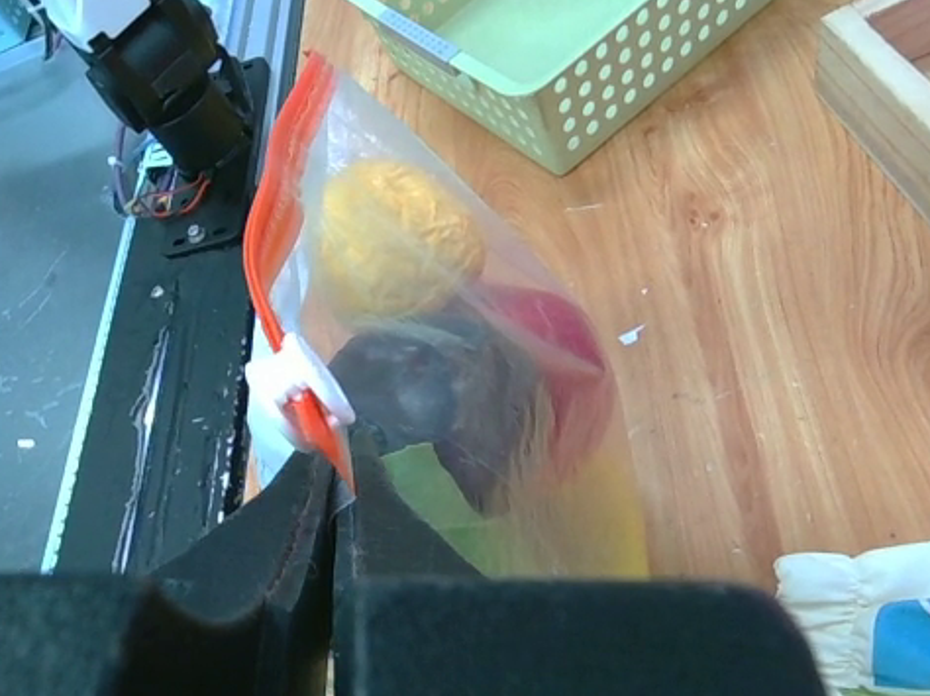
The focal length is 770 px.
TCP proximity winner the dinosaur-print cloth seen at 903,624 vs the bag seen at 414,326: the bag
